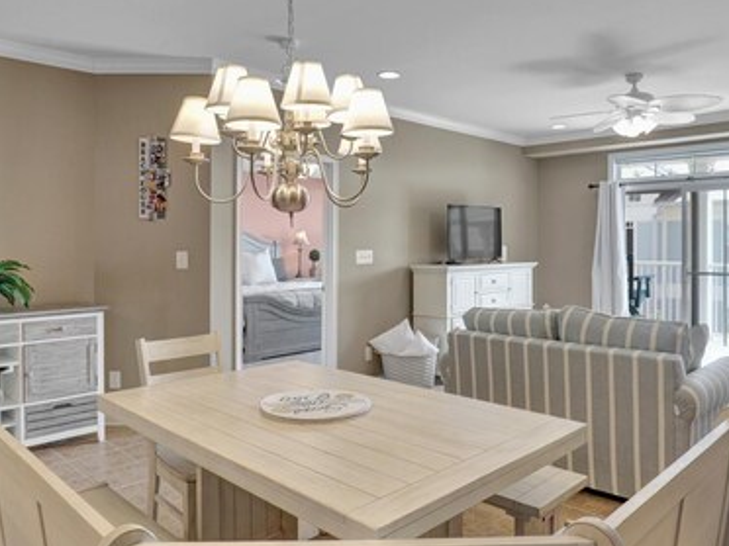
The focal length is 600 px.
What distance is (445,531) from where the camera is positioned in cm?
202

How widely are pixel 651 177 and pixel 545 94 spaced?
2.24m

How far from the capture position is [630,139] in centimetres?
644

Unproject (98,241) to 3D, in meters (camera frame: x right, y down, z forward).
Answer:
(-1.85, -0.23, 4.21)

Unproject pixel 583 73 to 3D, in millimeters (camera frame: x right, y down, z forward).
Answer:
(1635, -1498, 4381)

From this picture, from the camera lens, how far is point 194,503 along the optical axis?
225 centimetres

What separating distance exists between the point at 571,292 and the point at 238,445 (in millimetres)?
6234

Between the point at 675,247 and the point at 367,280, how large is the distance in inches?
136

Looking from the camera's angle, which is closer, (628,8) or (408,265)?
(628,8)

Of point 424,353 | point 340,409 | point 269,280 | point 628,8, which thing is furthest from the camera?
point 269,280

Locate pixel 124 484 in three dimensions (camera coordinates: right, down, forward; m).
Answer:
(-1.27, 1.12, 3.30)

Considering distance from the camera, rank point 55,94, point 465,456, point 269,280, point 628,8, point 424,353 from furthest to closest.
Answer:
point 269,280
point 424,353
point 55,94
point 628,8
point 465,456

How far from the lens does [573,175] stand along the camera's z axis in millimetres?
7200

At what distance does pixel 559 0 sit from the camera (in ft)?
9.94

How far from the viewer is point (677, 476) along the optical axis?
1173mm

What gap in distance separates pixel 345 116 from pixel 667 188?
5476 millimetres

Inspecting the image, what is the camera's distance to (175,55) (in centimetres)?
397

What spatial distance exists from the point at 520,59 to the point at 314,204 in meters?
4.23

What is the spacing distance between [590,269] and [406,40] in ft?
14.4

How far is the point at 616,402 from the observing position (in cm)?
295

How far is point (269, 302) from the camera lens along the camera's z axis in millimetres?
5930

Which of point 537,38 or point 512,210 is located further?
point 512,210
